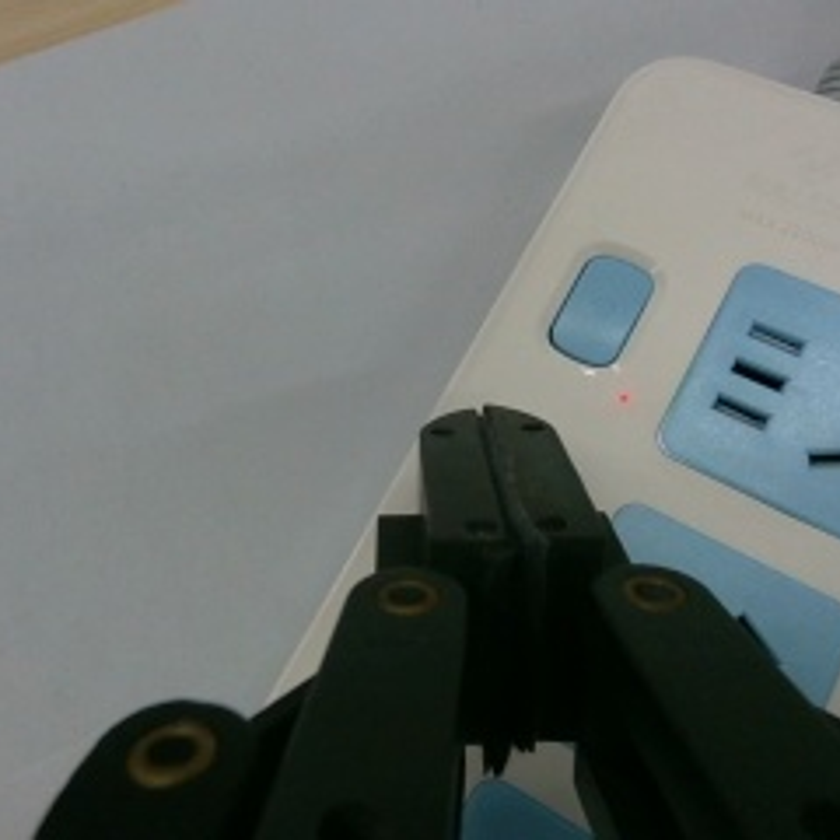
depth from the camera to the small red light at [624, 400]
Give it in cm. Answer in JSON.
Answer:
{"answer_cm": 11.2}
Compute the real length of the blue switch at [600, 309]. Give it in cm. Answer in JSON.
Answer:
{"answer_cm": 1.8}
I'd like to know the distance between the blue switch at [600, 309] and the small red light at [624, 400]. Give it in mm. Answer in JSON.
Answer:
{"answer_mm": 15}
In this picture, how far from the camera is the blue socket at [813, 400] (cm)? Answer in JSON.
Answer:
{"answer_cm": 10.7}
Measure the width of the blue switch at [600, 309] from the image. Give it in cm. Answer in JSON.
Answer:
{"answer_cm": 1.2}
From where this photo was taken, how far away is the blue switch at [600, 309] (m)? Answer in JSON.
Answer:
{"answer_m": 0.117}
